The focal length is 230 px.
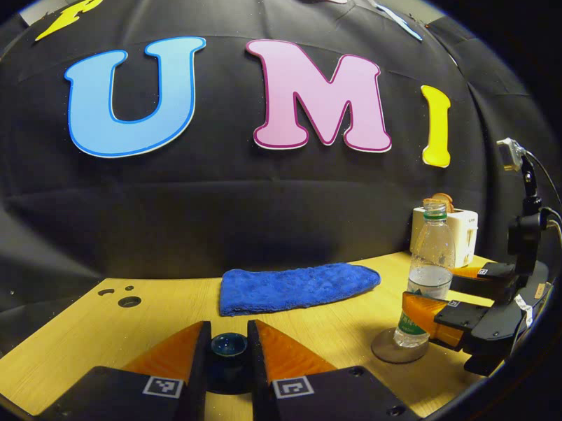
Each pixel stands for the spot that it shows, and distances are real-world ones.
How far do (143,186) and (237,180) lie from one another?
191 mm

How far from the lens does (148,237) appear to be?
0.426 metres

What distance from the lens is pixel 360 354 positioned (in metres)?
0.242

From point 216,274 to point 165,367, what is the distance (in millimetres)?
461

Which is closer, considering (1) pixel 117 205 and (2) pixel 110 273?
(1) pixel 117 205

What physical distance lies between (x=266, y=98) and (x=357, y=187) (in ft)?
0.977

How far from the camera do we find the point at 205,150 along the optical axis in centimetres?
39.6

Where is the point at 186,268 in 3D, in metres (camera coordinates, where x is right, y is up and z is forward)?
(-0.221, -0.158, 0.483)

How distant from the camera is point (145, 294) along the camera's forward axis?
408 millimetres

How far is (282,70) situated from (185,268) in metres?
0.558

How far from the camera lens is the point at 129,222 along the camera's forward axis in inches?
15.69

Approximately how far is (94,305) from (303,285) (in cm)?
46.7

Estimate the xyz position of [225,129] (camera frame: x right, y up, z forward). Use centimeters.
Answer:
(-9.8, 17.8, 39.6)

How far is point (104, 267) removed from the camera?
1.402 ft

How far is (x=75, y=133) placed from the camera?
277 millimetres

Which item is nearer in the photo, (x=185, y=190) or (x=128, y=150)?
(x=128, y=150)

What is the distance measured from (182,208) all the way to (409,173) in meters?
0.581

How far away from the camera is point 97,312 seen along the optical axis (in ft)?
0.949

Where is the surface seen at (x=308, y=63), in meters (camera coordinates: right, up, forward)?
(0.089, 0.368, 0.398)

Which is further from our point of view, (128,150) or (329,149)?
(329,149)

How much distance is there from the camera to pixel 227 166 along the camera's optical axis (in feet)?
1.373
